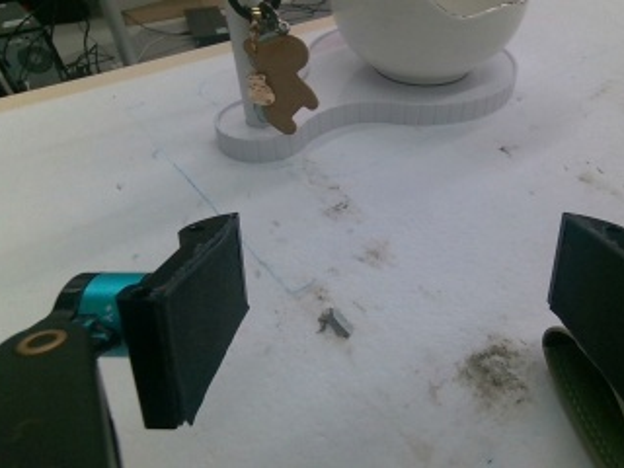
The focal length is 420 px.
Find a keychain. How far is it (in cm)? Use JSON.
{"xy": [275, 49], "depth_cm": 21.5}
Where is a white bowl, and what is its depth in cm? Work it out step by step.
Position in the image: (426, 39)
Edge pixels: (346, 41), (507, 41)
Size in the image = 507 − 346 = 161 px
Physical size ≈ 10.7 cm
Depth = focal length × physical size / size in the image = 420 × 10.7 / 161 = 27.9 cm
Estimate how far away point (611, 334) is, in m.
0.09
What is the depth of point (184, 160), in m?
0.26
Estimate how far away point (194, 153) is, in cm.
26.1
